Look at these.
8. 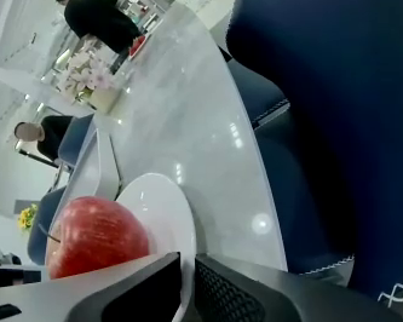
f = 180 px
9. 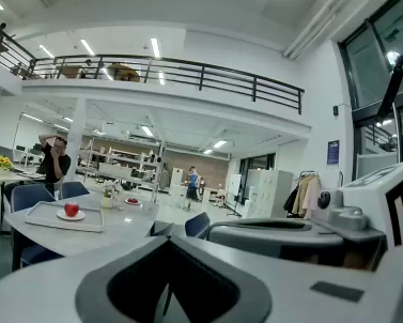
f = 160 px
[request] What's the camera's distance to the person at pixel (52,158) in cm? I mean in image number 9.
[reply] 158.6 centimetres
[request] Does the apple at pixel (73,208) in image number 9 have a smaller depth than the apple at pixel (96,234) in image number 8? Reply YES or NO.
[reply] NO
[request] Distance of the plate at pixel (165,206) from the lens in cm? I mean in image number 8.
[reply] 14.2 centimetres
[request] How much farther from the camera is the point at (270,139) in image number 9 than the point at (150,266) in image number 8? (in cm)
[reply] 430.7 centimetres
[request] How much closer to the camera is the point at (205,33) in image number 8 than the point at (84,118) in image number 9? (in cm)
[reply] 260.4 centimetres
